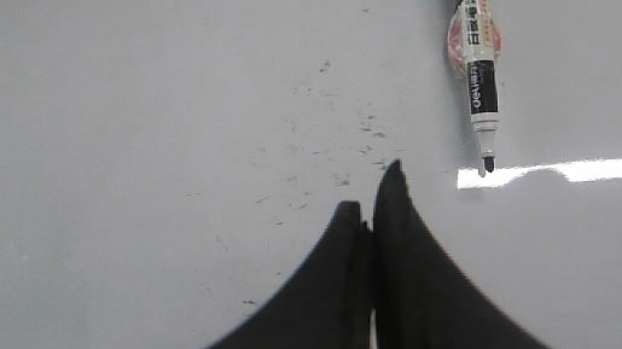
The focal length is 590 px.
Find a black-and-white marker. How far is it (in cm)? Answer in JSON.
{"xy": [474, 50], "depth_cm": 31.1}
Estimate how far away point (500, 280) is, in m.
0.315
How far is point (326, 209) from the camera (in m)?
0.326
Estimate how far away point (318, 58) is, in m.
0.341
